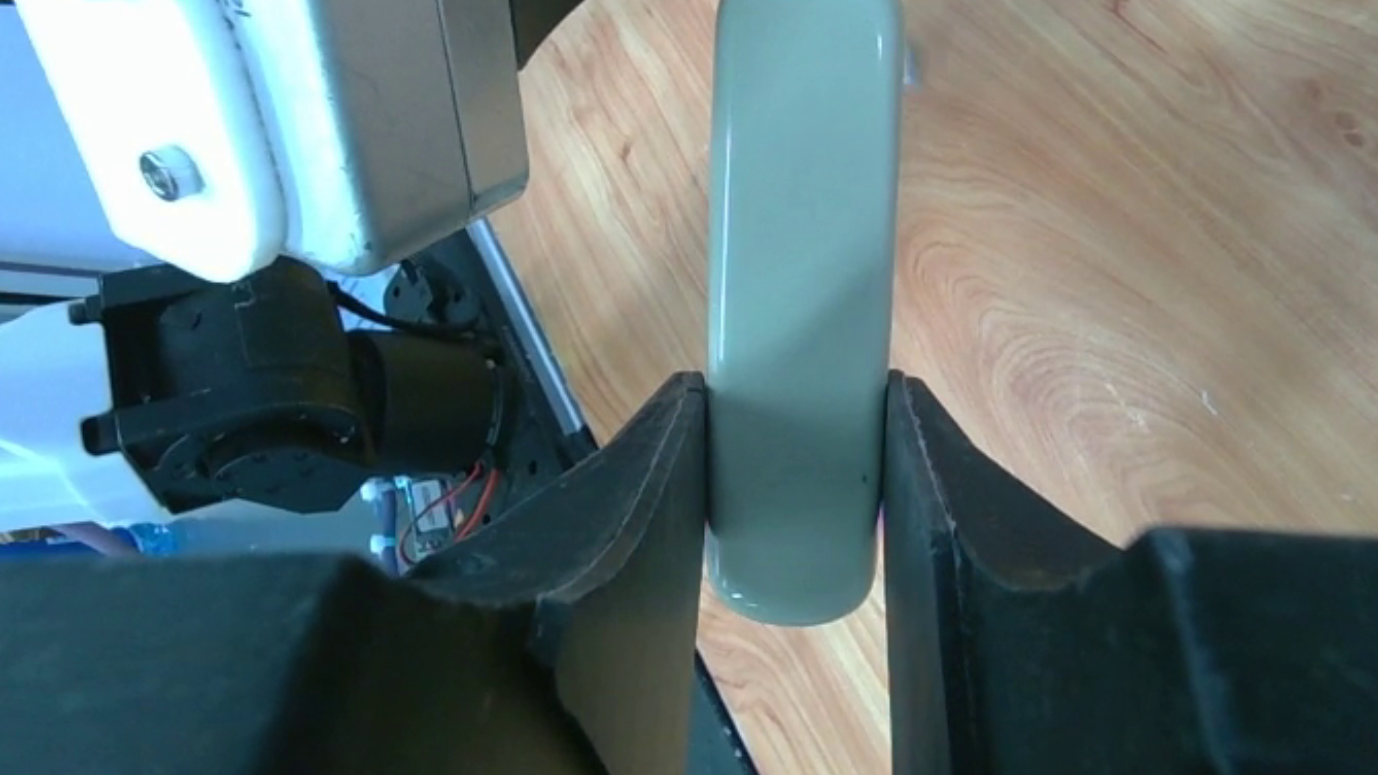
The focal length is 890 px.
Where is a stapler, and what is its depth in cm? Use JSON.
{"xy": [802, 217], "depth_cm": 12.9}
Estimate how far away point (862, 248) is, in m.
0.13
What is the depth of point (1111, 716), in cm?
4.9
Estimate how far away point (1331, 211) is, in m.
0.22
